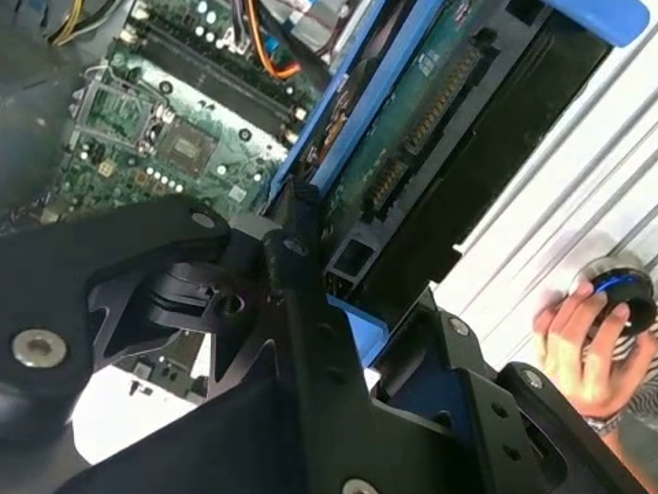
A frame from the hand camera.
Operator: Which is closest to the camera between the point at <605, 25> and the point at <412, 190>?
Robot: the point at <605, 25>
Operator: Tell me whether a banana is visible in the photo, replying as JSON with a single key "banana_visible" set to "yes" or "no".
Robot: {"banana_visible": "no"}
Operator: Does the camera see the point at <535, 400> at a greater distance than the point at <136, 178>?
Robot: no
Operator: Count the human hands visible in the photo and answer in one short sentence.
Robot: There is one human hand visible.
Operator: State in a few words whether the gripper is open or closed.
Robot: The gripper is closed.
